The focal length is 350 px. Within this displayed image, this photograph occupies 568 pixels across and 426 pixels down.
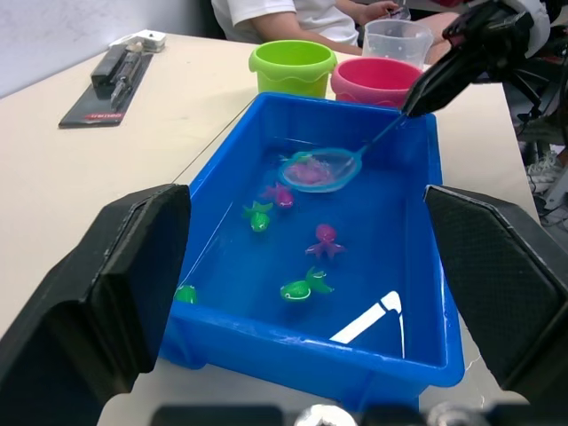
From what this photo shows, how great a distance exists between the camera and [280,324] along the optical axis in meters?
0.25

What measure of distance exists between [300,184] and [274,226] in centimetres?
5.6

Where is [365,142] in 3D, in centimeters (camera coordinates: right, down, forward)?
(8.9, -7.6, 37.2)

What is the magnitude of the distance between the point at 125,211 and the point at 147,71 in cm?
66.7

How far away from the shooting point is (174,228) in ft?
0.27

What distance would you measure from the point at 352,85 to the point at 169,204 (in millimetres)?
310

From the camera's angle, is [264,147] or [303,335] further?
[264,147]

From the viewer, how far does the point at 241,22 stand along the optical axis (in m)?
0.83

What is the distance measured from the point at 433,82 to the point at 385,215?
12.3 centimetres

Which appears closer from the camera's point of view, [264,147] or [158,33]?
[264,147]

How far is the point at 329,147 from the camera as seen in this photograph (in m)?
0.39

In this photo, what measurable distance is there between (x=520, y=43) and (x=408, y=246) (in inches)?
7.01

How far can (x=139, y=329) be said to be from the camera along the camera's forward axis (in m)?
0.07

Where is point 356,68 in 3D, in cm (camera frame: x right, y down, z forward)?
(9.1, -17.6, 42.0)

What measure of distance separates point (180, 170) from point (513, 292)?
1.217ft

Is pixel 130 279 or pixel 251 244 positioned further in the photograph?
pixel 251 244

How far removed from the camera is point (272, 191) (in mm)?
355

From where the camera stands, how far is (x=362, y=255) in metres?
0.29

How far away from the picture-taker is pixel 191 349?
222mm

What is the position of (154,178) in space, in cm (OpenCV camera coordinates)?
(-14.2, -3.8, 38.5)

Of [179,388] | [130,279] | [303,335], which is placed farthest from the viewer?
[179,388]

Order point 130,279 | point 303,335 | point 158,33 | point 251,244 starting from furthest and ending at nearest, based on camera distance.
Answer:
point 158,33, point 251,244, point 303,335, point 130,279

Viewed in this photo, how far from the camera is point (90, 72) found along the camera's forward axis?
0.65m
